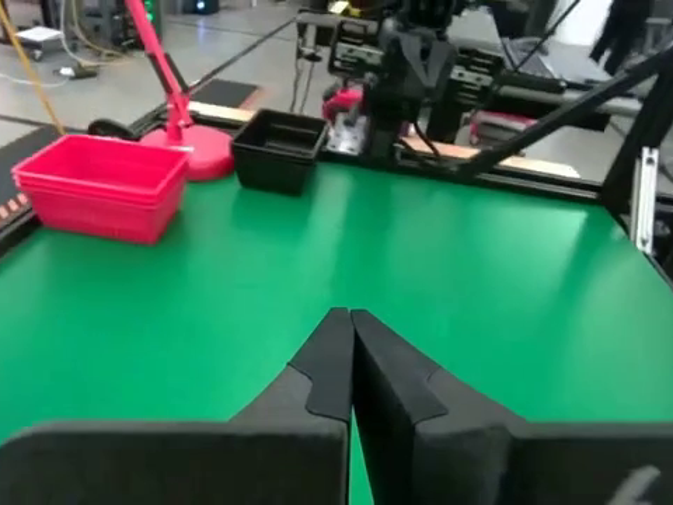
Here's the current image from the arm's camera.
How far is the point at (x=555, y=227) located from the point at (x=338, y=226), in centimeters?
Straight-line distance, the point at (x=555, y=227) to the point at (x=338, y=226): 30.5 cm.
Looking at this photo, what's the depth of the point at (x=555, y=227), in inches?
The z-distance from the camera to the point at (x=555, y=227) is 25.1 in.
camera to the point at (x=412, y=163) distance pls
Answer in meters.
The point at (x=412, y=163) lies at roughly 0.719 m from the camera.
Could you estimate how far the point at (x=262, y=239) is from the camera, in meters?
The point at (x=262, y=239) appears at a camera distance of 0.519 m.
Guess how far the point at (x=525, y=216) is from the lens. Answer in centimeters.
The distance between the lens and the point at (x=525, y=216) is 65.4 cm.
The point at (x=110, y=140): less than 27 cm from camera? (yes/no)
No
